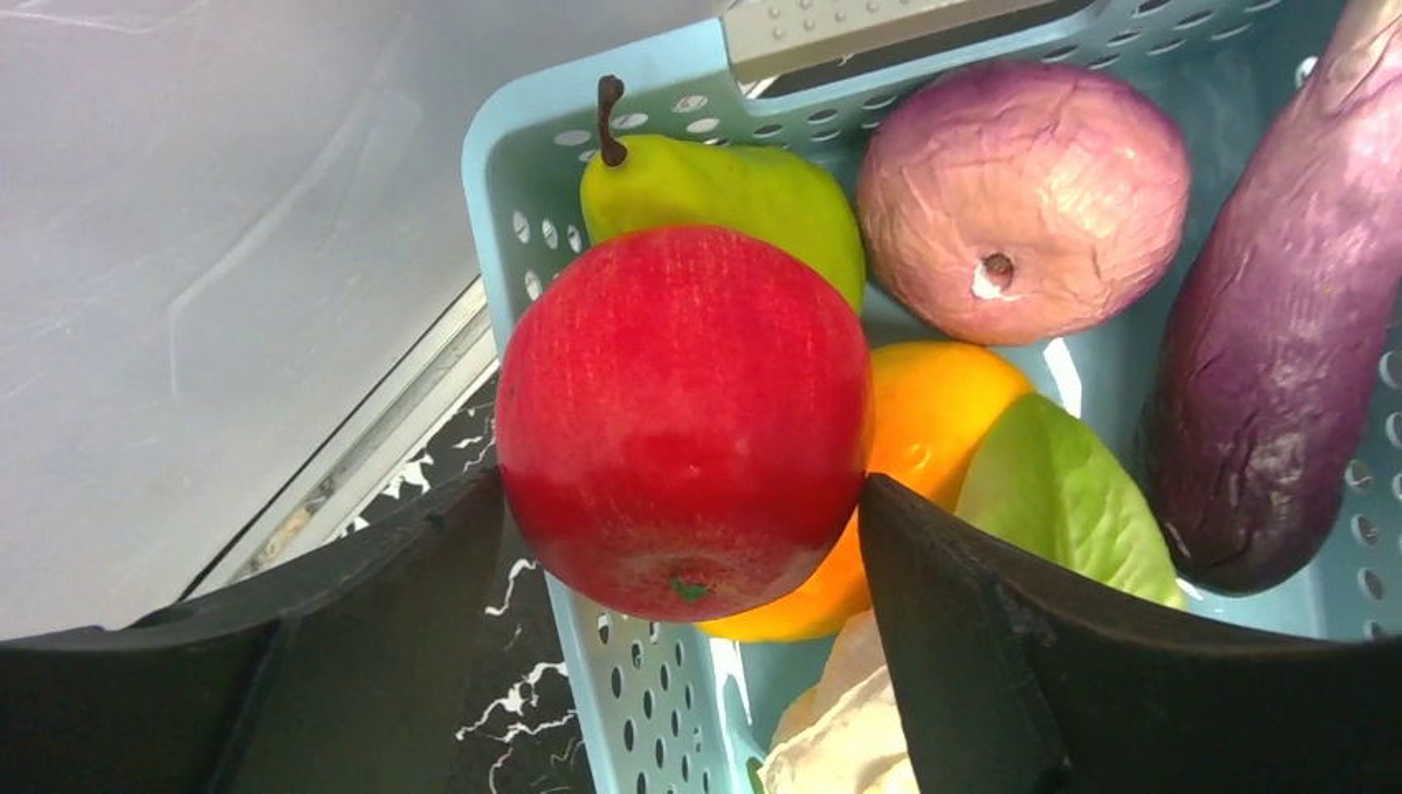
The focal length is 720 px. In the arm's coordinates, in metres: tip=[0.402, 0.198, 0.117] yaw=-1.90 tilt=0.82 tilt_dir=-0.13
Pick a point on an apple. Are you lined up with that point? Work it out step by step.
Apple: at (683, 389)
Spot straight below the gripper: (676, 488)
Error right in the image ≈ 0.009 m
Error up in the image ≈ 0.023 m
Image right, in the arm's axes = (cos(yaw), sin(yaw)) = (cos(-1.90), sin(-1.90)) = (-0.323, -0.946)
Image up, in the arm's axes = (-sin(yaw), cos(yaw)) = (0.946, -0.323)
Move = error right × image right + error up × image up = 0.009 × (-0.323, -0.946) + 0.023 × (0.946, -0.323) = (0.019, -0.016) m
Target = tip + move = (0.402, 0.198) + (0.019, -0.016) = (0.421, 0.182) m
Distance to move = √(0.019² + (-0.016)²) = 0.025 m
Lined up (within 0.02 m)? 0.025 ≥ 0.02, so no
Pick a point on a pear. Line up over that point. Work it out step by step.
Pear: at (658, 181)
Spot straight below the gripper: (676, 488)
Error right in the image ≈ -0.006 m
Error up in the image ≈ 0.064 m
Image right, in the arm's axes = (cos(yaw), sin(yaw)) = (cos(-1.90), sin(-1.90)) = (-0.323, -0.946)
Image up, in the arm's axes = (-sin(yaw), cos(yaw)) = (0.946, -0.323)
Move = error right × image right + error up × image up = -0.006 × (-0.323, -0.946) + 0.064 × (0.946, -0.323) = (0.062, -0.015) m
Target = tip + move = (0.402, 0.198) + (0.062, -0.015) = (0.464, 0.183) m
Distance to move = √(0.062² + (-0.015)²) = 0.064 m
Lined up already (within 0.02 m)? 0.064 ≥ 0.02, so no
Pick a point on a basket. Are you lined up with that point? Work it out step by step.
Basket: at (683, 695)
Spot straight below the gripper: (676, 488)
Error right in the image ≈ -0.013 m
Error up in the image ≈ -0.082 m
Image right, in the arm's axes = (cos(yaw), sin(yaw)) = (cos(-1.90), sin(-1.90)) = (-0.323, -0.946)
Image up, in the arm's axes = (-sin(yaw), cos(yaw)) = (0.946, -0.323)
Move = error right × image right + error up × image up = -0.013 × (-0.323, -0.946) + (-0.082) × (0.946, -0.323) = (-0.073, 0.039) m
Target = tip + move = (0.402, 0.198) + (-0.073, 0.039) = (0.329, 0.237) m
Distance to move = √((-0.073)² + 0.039²) = 0.083 m
Lined up (within 0.02 m)? 0.083 ≥ 0.02, so no
